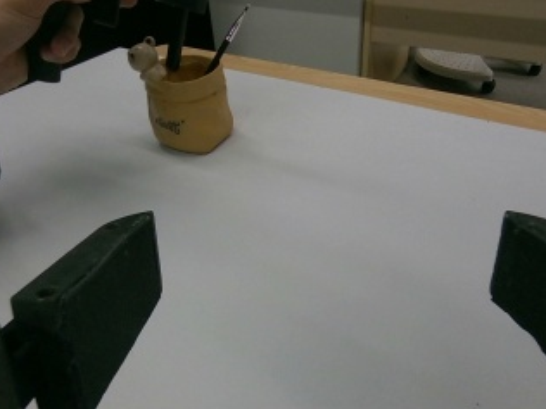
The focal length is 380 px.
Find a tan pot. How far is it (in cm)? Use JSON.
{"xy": [190, 119], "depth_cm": 35.5}
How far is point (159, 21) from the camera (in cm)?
133.4
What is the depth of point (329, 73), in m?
0.571
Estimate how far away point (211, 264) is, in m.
0.270
